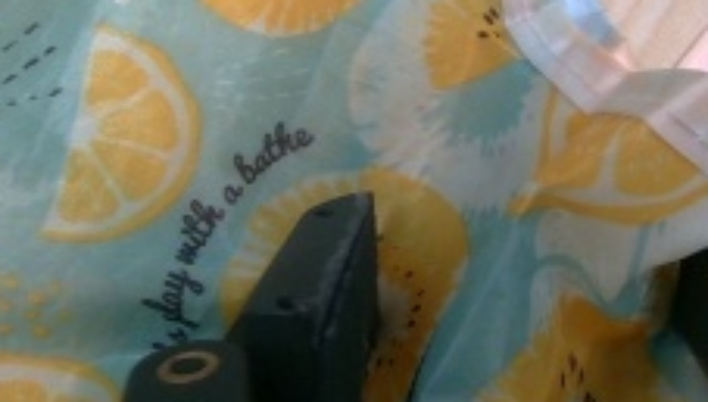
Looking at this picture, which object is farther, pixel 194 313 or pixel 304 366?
pixel 194 313

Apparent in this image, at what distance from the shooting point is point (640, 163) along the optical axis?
8.5 cm

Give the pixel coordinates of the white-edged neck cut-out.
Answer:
(653, 104)

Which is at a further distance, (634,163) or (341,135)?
(341,135)

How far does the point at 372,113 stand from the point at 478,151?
0.059ft

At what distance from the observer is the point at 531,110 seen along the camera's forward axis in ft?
0.317

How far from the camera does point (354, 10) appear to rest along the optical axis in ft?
0.358

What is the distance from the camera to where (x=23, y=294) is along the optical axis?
104mm

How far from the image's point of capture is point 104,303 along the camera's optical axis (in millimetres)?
103

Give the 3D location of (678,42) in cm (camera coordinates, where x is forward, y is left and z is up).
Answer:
(10.8, -5.5, 2.7)

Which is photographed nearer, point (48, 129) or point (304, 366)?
point (304, 366)

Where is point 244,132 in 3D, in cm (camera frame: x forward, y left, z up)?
(10.7, 1.6, 1.0)

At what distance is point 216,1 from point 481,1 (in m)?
0.041

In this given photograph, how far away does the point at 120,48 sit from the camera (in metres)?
0.109

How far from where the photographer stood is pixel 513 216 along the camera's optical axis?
0.094 meters

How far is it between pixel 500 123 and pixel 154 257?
0.176 ft

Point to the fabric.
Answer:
(513, 300)

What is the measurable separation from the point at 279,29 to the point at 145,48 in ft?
0.065

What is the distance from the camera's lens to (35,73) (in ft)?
0.358
